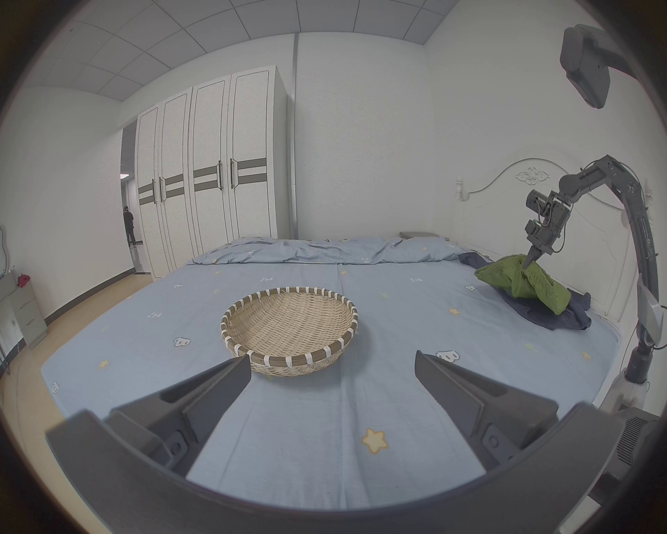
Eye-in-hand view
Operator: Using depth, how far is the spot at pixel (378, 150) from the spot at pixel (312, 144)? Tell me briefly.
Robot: Around 68.4 cm, point to point.
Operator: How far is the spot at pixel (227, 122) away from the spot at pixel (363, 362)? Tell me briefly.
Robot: Close to 177.6 cm.
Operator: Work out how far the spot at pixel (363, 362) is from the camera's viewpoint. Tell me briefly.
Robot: 32.1 cm from the camera.
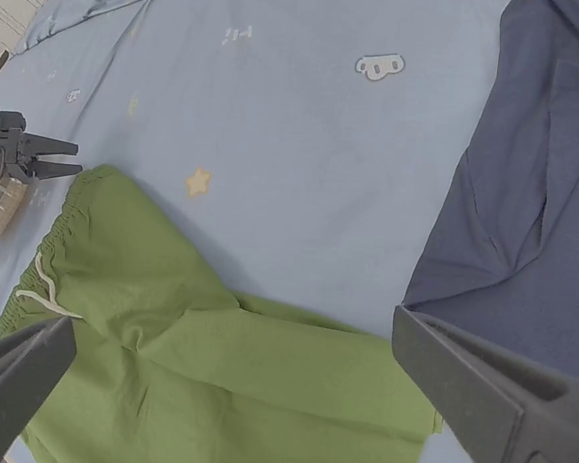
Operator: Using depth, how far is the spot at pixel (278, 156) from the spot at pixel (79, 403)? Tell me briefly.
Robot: Around 33.4 cm, point to point.
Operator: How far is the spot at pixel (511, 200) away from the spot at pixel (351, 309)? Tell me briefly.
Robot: Close to 14.9 cm.
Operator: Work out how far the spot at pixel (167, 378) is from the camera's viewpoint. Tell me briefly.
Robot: 30.1 cm from the camera.
